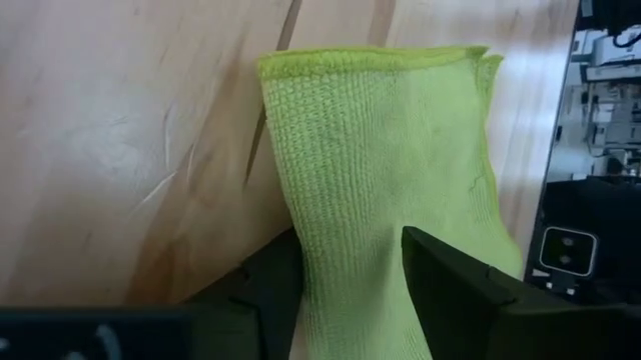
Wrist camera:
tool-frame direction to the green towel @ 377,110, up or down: up
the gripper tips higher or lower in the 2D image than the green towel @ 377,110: lower
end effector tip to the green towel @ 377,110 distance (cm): 4.3
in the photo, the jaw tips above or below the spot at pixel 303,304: above
